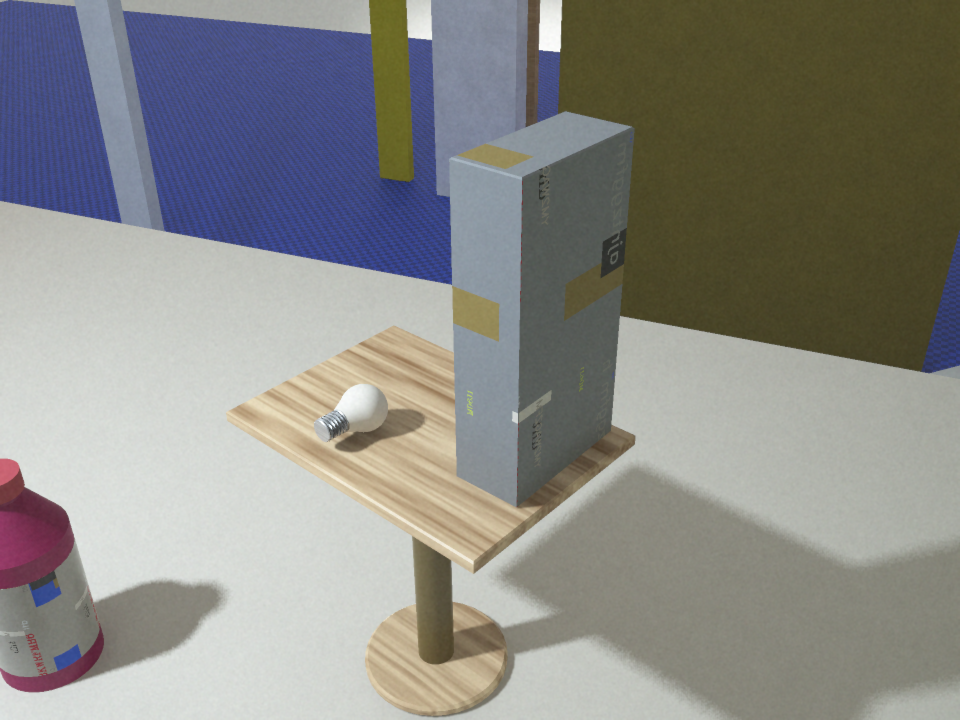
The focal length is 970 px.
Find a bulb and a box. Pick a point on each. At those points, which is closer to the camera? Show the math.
Bulb: at (354, 413), depth ≈ 52.9 cm
Box: at (536, 297), depth ≈ 43.7 cm
Depths: 43.7 < 52.9
Closer: box
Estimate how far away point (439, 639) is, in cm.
63.0
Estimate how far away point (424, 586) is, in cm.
60.6
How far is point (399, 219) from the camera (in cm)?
306.3
